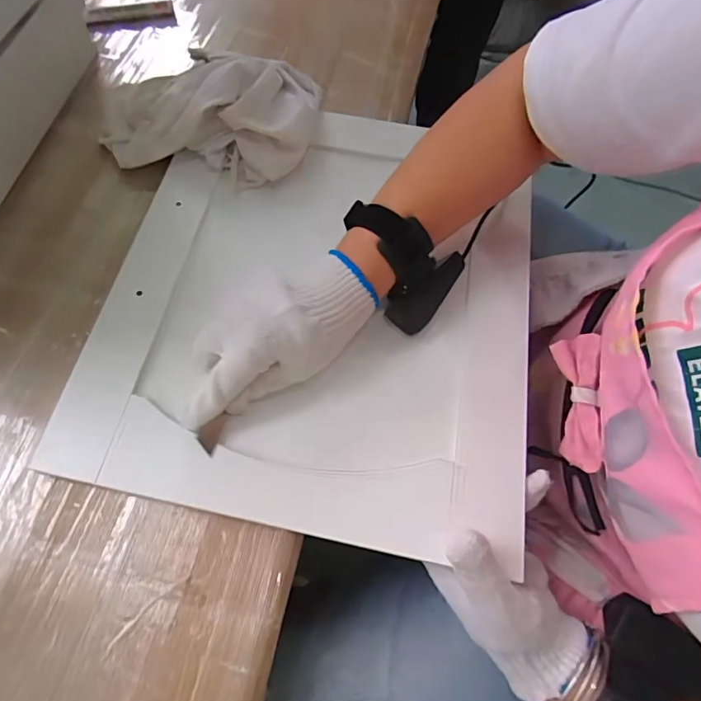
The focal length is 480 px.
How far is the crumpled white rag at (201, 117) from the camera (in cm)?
45.6
